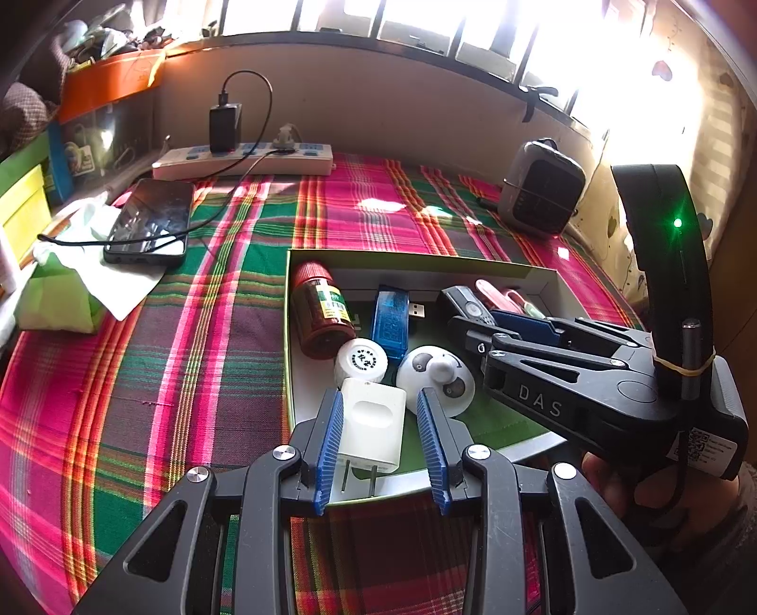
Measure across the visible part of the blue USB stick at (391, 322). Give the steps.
Real size ~ 2.1 cm
Edge pixels: (373, 321), (408, 324)
Apparent size = sqrt((408 - 373)**2 + (324 - 321)**2) = 35 px
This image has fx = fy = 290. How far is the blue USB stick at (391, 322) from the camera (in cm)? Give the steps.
Distance = focal length * real size / apparent size = 290 * 2.1 / 35 = 17.4 cm
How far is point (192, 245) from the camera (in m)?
0.21
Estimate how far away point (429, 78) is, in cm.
36.6
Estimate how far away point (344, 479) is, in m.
0.12
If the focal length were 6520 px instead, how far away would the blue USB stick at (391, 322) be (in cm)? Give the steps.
Distance = focal length * real size / apparent size = 6520 * 2.1 / 35 = 391.2 cm
